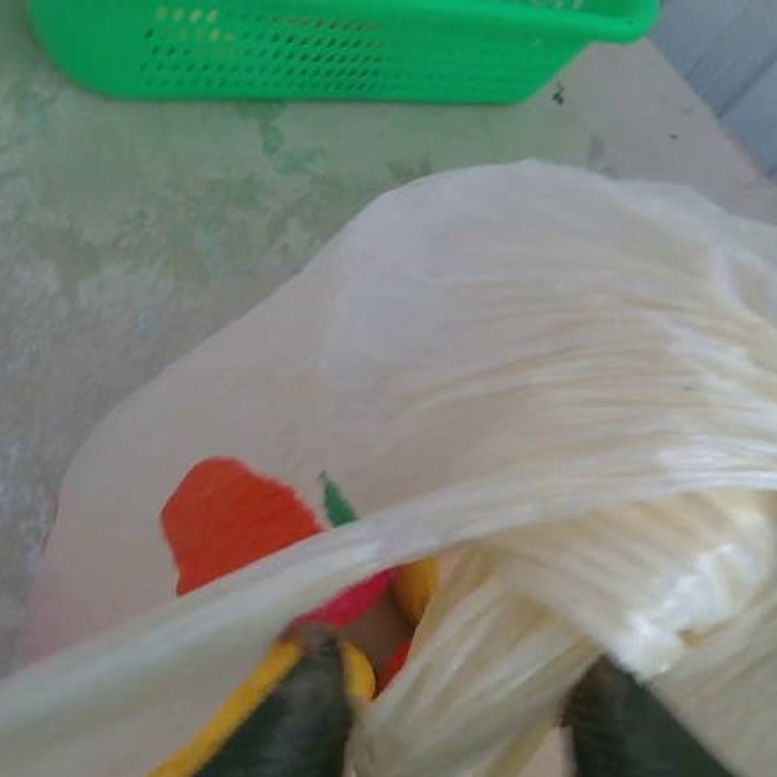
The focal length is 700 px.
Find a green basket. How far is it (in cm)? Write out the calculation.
Pixel: (480, 52)
Edges: (49, 51), (580, 51)
Size in the image = 580 - 49 = 531 px
Real size ≈ 29.0 cm
Distance from the camera = focal length × real size / size in the image = 700 × 29.0 / 531 = 38.2 cm
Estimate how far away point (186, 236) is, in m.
0.34
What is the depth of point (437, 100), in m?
0.44
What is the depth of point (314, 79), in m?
0.37
